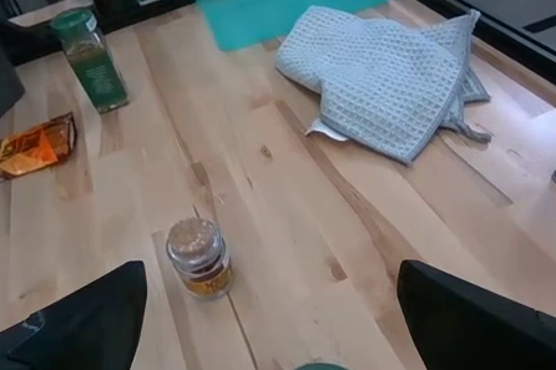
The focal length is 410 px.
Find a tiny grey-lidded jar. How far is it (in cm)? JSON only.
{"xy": [197, 251], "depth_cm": 26.9}
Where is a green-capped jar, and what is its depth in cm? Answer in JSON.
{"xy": [75, 26], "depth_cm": 41.1}
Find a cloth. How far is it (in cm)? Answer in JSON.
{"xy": [390, 76], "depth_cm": 39.3}
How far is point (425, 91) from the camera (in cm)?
37.6
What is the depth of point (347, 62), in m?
0.42
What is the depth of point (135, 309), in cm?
9.6
